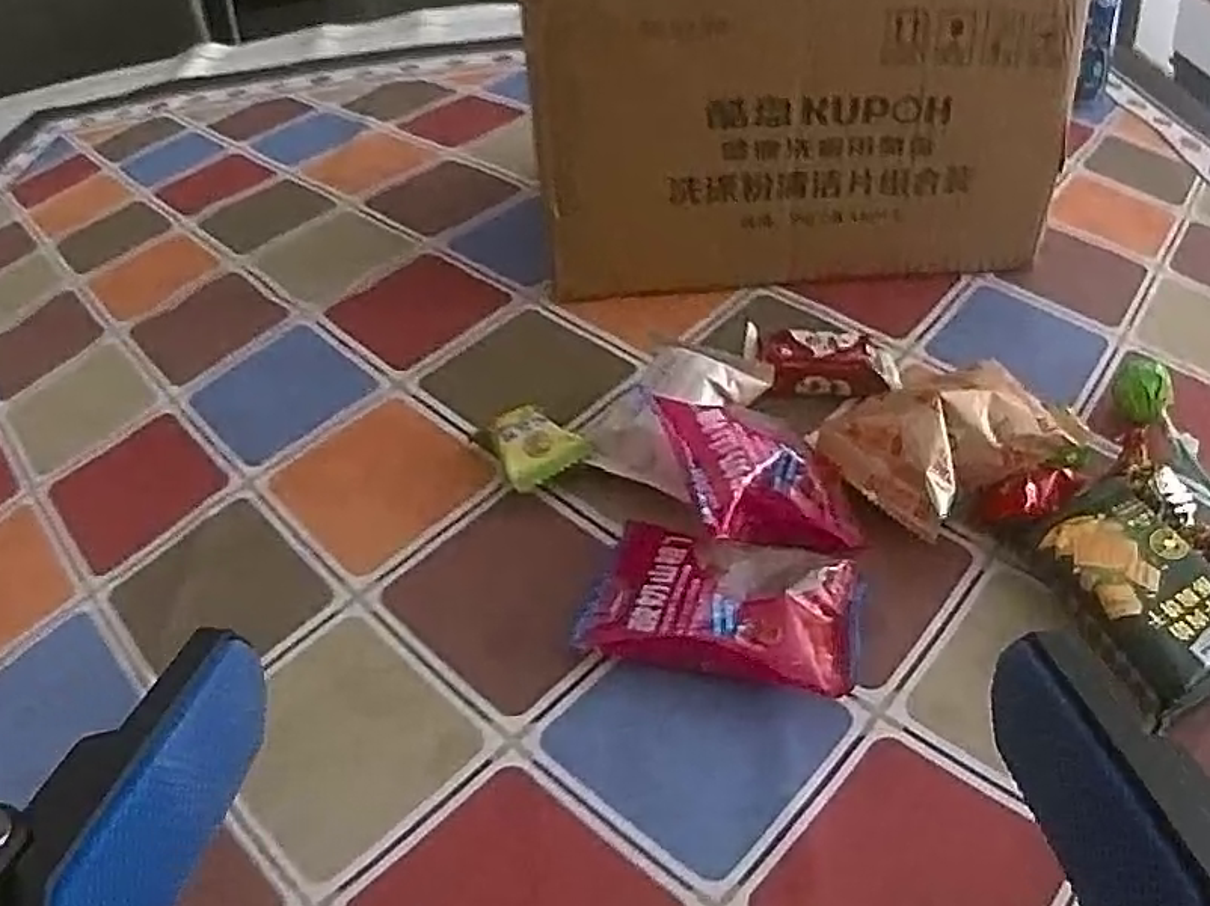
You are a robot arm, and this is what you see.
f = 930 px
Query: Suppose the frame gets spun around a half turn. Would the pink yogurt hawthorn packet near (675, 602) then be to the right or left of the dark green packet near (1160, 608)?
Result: right
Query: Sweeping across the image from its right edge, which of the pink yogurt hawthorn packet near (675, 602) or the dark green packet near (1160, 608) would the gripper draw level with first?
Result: the dark green packet
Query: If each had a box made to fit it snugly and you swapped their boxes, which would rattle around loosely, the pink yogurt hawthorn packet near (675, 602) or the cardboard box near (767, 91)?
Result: the pink yogurt hawthorn packet
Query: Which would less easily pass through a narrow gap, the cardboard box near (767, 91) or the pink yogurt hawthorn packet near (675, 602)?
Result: the cardboard box
